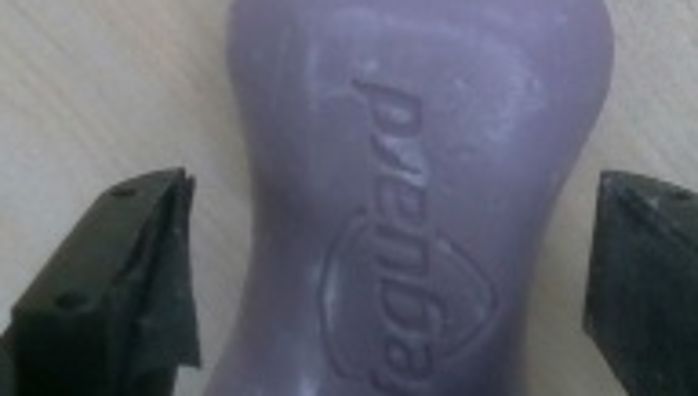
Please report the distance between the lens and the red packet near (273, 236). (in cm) There isn't a red packet in this view.
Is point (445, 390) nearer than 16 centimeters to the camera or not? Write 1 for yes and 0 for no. 1
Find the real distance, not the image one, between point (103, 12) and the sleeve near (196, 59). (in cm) No sleeve in view, so I can't say.
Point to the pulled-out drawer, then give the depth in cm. I can't spot any pulled-out drawer.
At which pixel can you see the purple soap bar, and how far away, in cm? (405, 263), 8.1 centimeters
